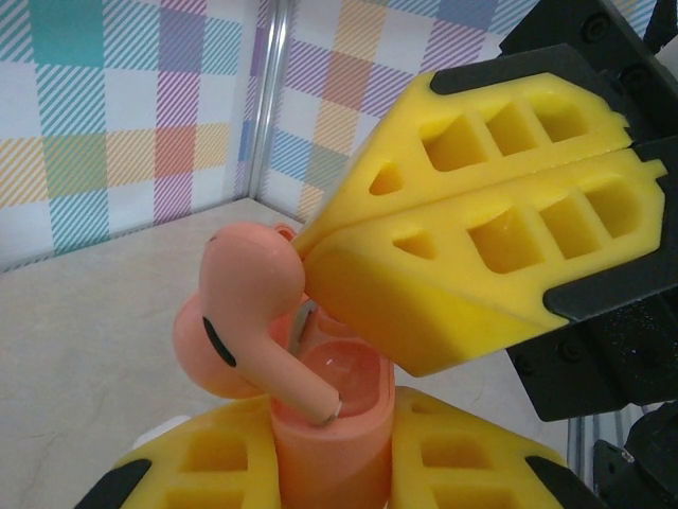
closer: point [66, 434] or the pink earbud at [249, 308] ... The pink earbud at [249, 308]
measured distance point [136, 175] to the pink earbud at [249, 308] ... 71 cm
camera range to the case at [339, 435] ... 6 cm
nearest pick (point [534, 200], point [529, 424]) ... Point [534, 200]
sensor-to-point [77, 429] distance ... 38 cm
